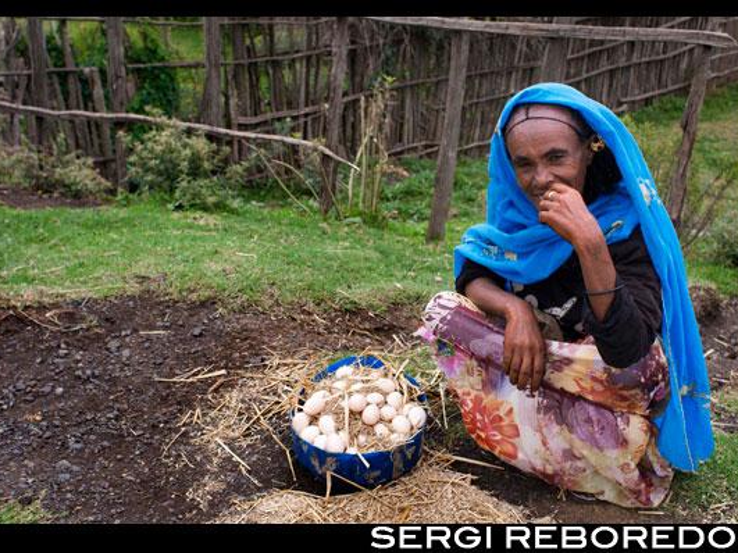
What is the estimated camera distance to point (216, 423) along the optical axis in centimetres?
312

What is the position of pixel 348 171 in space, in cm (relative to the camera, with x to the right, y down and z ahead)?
(-25, -128, 793)

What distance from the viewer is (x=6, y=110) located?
27.1 ft

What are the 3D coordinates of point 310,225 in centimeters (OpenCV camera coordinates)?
(-55, -47, 609)

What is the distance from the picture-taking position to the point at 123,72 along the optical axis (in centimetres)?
780

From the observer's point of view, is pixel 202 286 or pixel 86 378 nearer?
pixel 86 378

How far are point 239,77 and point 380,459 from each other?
6.80 metres

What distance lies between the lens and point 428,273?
16.5 feet

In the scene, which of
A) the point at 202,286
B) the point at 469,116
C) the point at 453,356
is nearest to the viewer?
the point at 453,356

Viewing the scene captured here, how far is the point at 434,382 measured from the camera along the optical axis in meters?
3.27

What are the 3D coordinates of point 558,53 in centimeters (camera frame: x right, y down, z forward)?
(149, -176, 515)

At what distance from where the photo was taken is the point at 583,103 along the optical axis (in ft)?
7.38

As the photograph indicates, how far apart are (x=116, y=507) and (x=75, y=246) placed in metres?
3.18

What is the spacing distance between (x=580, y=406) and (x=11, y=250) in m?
4.65

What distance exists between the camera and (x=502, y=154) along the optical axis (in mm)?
2483

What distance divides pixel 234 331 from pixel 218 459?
106 cm

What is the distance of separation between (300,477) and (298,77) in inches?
272

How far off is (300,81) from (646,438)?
7343mm

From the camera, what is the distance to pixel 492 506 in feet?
8.29

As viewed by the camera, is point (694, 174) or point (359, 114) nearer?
point (694, 174)

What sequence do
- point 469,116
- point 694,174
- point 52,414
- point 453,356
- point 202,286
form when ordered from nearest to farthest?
point 453,356 < point 52,414 < point 202,286 < point 694,174 < point 469,116

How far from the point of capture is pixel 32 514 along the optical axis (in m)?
2.60

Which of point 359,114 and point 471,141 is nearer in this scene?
point 359,114
